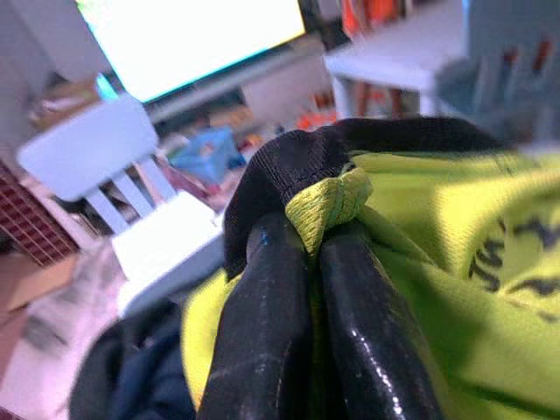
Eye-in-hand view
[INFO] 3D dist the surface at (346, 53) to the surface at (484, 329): 121.1cm
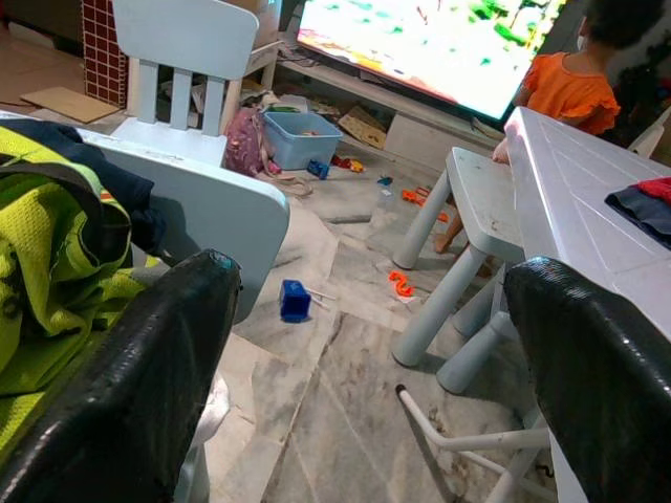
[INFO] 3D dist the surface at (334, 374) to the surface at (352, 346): 10.7cm
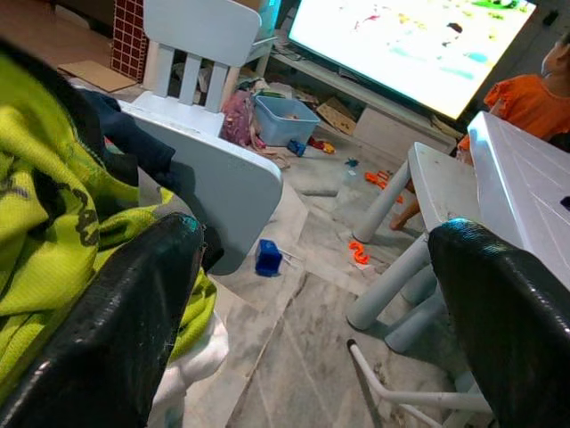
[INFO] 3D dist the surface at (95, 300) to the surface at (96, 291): 0.2cm
